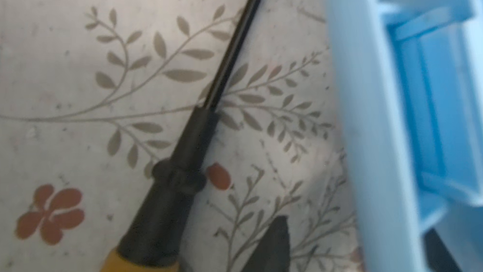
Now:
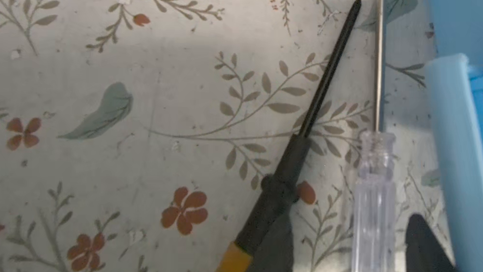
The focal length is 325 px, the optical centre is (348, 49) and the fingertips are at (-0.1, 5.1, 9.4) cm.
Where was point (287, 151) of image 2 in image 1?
[188, 128]
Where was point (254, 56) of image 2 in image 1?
[141, 11]
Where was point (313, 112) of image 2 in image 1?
[222, 78]
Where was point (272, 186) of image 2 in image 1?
[166, 174]
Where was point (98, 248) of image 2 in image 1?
out of view
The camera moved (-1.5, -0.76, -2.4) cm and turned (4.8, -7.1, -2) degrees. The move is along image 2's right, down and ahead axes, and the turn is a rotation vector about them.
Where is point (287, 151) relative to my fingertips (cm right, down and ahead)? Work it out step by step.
In image 1: (188, 128)
Lens distortion: small
Without the rotation = (188, 128) rotated by (-4.8, 7.1, 2) degrees = (229, 148)
Parallax in x = 229 − 287 = -58 px
Pixels from centre = 229 − 348 = -119 px
Depth = (focal length × move right − pixels from centre × move ahead) ÷ parallax = (325 × (-1.5) − (-119) × (-2.4)) ÷ (-58) = (-487.5 − 285.6) ÷ (-58) = -773.1 ÷ (-58) = 13.3 cm
Right of the camera ≈ -2.5 cm
Down from the camera ≈ 3.9 cm
From the fingertips = (right, down, depth) − fingertips = (-2.5, 3.9, 13.3) − (-0.1, 5.1, 9.4) = (-2.4, -1.2, 3.9) cm
Between the fingers? no
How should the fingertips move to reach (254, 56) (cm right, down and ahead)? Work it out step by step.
In image 1: (141, 11)
Lens distortion: small
Without the rotation = (141, 11) rotated by (-4.8, 7.1, 2) degrees = (196, 34)
Parallax in x = 196 − 254 = -58 px
Pixels from centre = 196 − 348 = -152 px
Depth = (focal length × move right − pixels from centre × move ahead) ÷ parallax = (325 × (-1.5) − (-152) × (-2.4)) ÷ (-58) = (-487.5 − 364.8) ÷ (-58) = -852.3 ÷ (-58) = 14.7 cm
Right of the camera = (x − centre x) × depth ÷ focal length = (254 − 348) × 14.7 ÷ 325 = -4.3 cm
Down from the camera = (y − centre y) × depth ÷ focal length = (56 − 49) × 14.7 ÷ 325 = 0.3 cm
From the fingertips = (right, down, depth) − fingertips = (-4.3, 0.3, 14.7) − (-0.1, 5.1, 9.4) = (-4.2, -4.8, 5.3) cm
Between the fingers? no
